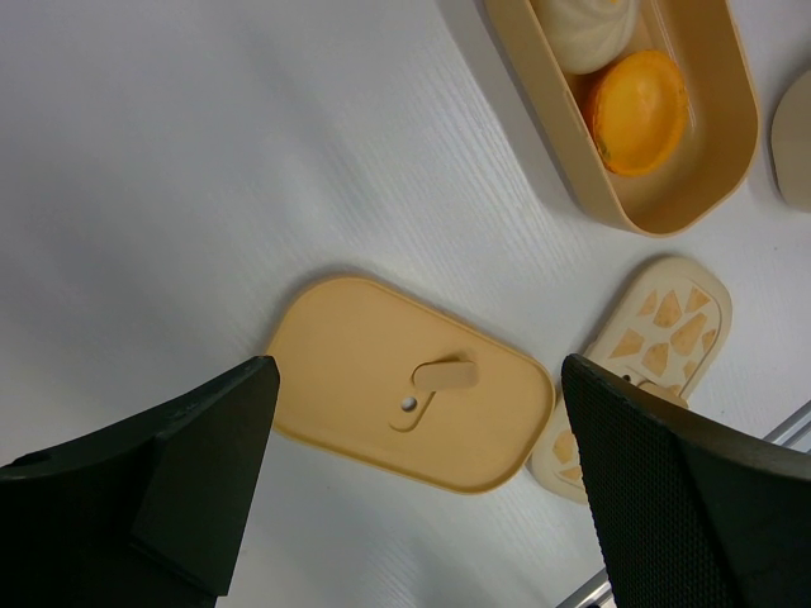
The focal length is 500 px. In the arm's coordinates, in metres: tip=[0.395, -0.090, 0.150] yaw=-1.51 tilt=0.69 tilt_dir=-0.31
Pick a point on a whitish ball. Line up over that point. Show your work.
Whitish ball: at (596, 31)
Where the gripper would land: (351, 289)
Error right in the picture ≈ 0.118 m
Error up in the picture ≈ 0.126 m
Picture right, in the arm's axes = (cos(yaw), sin(yaw)) = (cos(-1.51), sin(-1.51)) = (0.061, -0.998)
Picture up, in the arm's axes = (-sin(yaw), cos(yaw)) = (0.998, 0.061)
Move = error right × picture right + error up × picture up = 0.118 × (0.061, -0.998) + 0.126 × (0.998, 0.061) = (0.133, -0.110) m
Target = tip + move = (0.395, -0.090) + (0.133, -0.110) = (0.528, -0.200) m
Length of the move = √(0.133² + (-0.110)²) = 0.173 m
Already lined up (within 0.02 m)? 0.173 ≥ 0.02, so no
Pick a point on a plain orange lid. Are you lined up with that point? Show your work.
Plain orange lid: at (369, 381)
Where the gripper would land: (351, 289)
Error right in the picture ≈ 0.009 m
Error up in the picture ≈ -0.056 m
Picture right, in the arm's axes = (cos(yaw), sin(yaw)) = (cos(-1.51), sin(-1.51)) = (0.061, -0.998)
Picture up, in the arm's axes = (-sin(yaw), cos(yaw)) = (0.998, 0.061)
Move = error right × picture right + error up × picture up = 0.009 × (0.061, -0.998) + (-0.056) × (0.998, 0.061) = (-0.055, -0.012) m
Target = tip + move = (0.395, -0.090) + (-0.055, -0.012) = (0.340, -0.102) m
Length of the move = √((-0.055)² + (-0.012)²) = 0.056 m
Lined up (within 0.02 m)? 0.056 ≥ 0.02, so no
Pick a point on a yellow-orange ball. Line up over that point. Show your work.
Yellow-orange ball: at (640, 107)
Where the gripper would land: (351, 289)
Error right in the picture ≈ 0.158 m
Error up in the picture ≈ 0.095 m
Picture right, in the arm's axes = (cos(yaw), sin(yaw)) = (cos(-1.51), sin(-1.51)) = (0.061, -0.998)
Picture up, in the arm's axes = (-sin(yaw), cos(yaw)) = (0.998, 0.061)
Move = error right × picture right + error up × picture up = 0.158 × (0.061, -0.998) + 0.095 × (0.998, 0.061) = (0.104, -0.152) m
Target = tip + move = (0.395, -0.090) + (0.104, -0.152) = (0.499, -0.242) m
Length of the move = √(0.104² + (-0.152)²) = 0.184 m
Already lined up (within 0.02 m)? 0.184 ≥ 0.02, so no
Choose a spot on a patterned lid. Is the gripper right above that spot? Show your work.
Patterned lid: at (659, 329)
Where the gripper would land: (351, 289)
Error right in the picture ≈ 0.213 m
Error up in the picture ≈ -0.044 m
Picture right, in the arm's axes = (cos(yaw), sin(yaw)) = (cos(-1.51), sin(-1.51)) = (0.061, -0.998)
Picture up, in the arm's axes = (-sin(yaw), cos(yaw)) = (0.998, 0.061)
Move = error right × picture right + error up × picture up = 0.213 × (0.061, -0.998) + (-0.044) × (0.998, 0.061) = (-0.031, -0.215) m
Target = tip + move = (0.395, -0.090) + (-0.031, -0.215) = (0.364, -0.305) m
Length of the move = √((-0.031)² + (-0.215)²) = 0.217 m
Lined up (within 0.02 m)? 0.217 ≥ 0.02, so no
